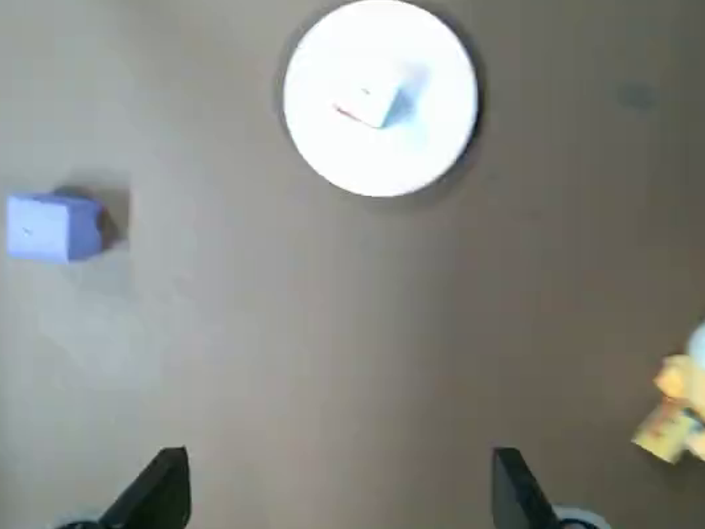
viewer distance to the point at [140, 357]: 58.1 cm
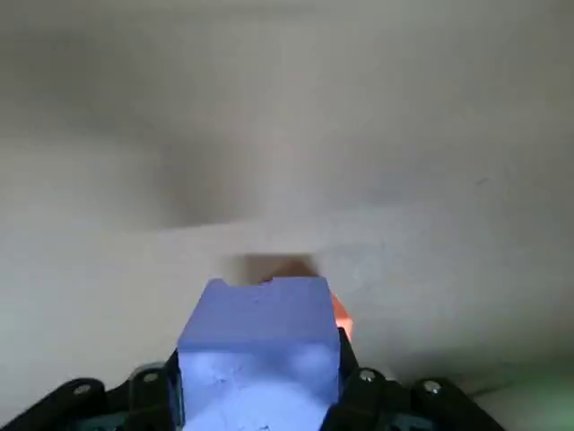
viewer distance to the point at [291, 143]: 26.7 cm
